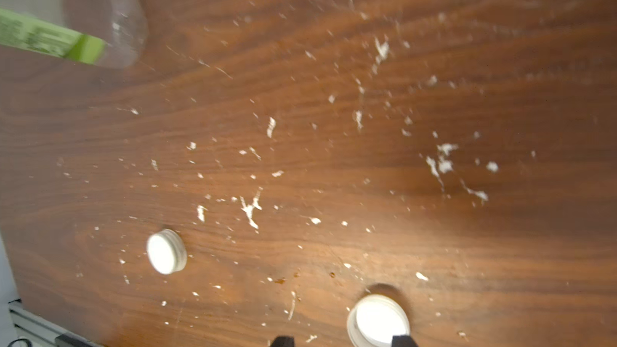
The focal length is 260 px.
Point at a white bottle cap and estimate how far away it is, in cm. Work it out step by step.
Position in the image: (164, 246)
Edge pixels: (158, 232), (174, 271)
Apparent size = sqrt((174 - 158)^2 + (271 - 232)^2) = 42 px
Actual size ≈ 3.9 cm
Depth = focal length * actual size / apparent size = 260 * 3.9 / 42 = 24.1 cm
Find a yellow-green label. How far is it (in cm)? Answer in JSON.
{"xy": [35, 36], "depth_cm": 17.8}
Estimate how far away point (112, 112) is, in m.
0.261
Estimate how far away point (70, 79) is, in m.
0.279
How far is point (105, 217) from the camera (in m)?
0.300
